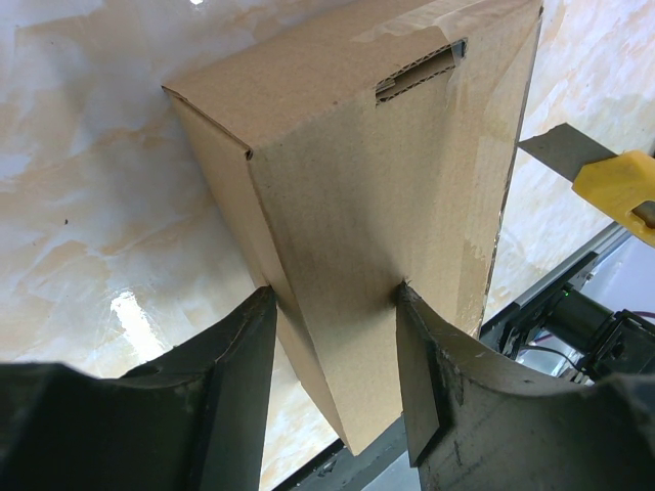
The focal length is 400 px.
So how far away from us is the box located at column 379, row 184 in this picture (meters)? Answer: The camera is 0.101 meters from the box located at column 379, row 184.
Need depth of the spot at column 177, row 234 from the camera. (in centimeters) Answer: Maybe 13.3 centimeters.
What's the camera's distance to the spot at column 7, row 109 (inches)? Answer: The depth is 3.5 inches.
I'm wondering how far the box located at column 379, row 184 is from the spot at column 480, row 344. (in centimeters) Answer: ~4.5 centimeters
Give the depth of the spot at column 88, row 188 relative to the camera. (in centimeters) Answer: Close to 10.8 centimeters.
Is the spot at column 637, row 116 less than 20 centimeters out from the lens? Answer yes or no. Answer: no
